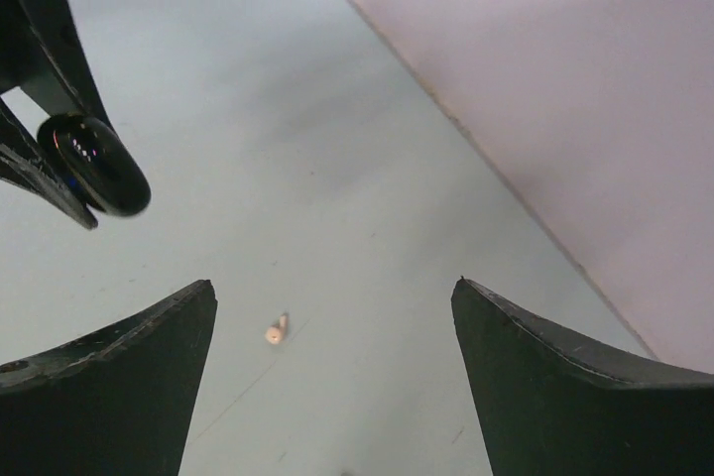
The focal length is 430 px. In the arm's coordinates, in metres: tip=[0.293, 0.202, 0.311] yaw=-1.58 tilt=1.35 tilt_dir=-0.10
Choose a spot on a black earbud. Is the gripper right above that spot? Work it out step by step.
Black earbud: at (84, 149)
Where the gripper would land: (227, 385)
Gap right in the image ≈ -0.099 m
Gap up in the image ≈ 0.064 m
Image right, in the arm's axes = (cos(yaw), sin(yaw)) = (cos(-1.58), sin(-1.58)) = (-0.009, -1.000)
Image up, in the arm's axes = (-sin(yaw), cos(yaw)) = (1.000, -0.009)
Move = gap right × image right + gap up × image up = -0.099 × (-0.009, -1.000) + 0.064 × (1.000, -0.009) = (0.065, 0.098) m
Goal = tip + move = (0.293, 0.202) + (0.065, 0.098) = (0.358, 0.300) m
Distance to move = √(0.065² + 0.098²) = 0.118 m
Lined up (within 0.02 m)? 0.118 ≥ 0.02, so no
